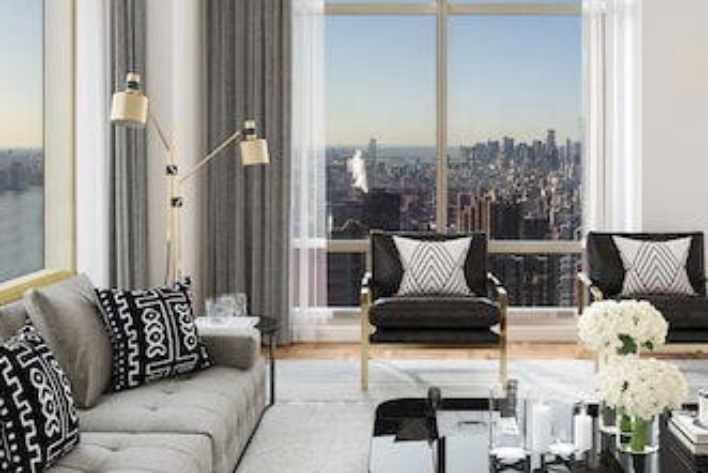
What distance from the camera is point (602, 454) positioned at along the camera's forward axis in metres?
3.07

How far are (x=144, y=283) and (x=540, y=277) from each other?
2747 mm

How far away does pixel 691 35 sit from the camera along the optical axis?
218 inches

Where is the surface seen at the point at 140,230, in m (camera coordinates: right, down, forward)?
(-1.27, -0.05, 5.47)

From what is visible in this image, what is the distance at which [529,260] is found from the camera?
21.1 feet

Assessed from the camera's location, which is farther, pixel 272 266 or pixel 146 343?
pixel 272 266

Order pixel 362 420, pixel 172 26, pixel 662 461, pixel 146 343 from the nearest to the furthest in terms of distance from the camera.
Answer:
pixel 662 461 → pixel 146 343 → pixel 362 420 → pixel 172 26

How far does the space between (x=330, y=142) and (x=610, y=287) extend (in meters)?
2.30

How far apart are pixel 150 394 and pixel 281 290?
274cm

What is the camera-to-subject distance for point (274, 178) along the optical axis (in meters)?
6.26

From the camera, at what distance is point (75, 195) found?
17.3 feet

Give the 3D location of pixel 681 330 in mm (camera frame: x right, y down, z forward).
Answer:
(1810, 521, 4829)

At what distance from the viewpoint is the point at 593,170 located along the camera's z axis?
6.08 meters

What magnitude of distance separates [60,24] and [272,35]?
1493mm

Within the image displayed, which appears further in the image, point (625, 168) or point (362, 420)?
point (625, 168)

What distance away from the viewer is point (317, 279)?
6442mm

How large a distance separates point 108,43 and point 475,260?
8.21ft

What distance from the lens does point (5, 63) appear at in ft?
15.5

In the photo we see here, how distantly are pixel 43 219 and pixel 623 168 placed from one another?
370cm

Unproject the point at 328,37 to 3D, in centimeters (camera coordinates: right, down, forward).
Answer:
(-18, -144, 640)

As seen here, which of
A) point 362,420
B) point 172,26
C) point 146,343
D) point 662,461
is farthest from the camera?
point 172,26

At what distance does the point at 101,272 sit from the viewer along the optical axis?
5101 millimetres
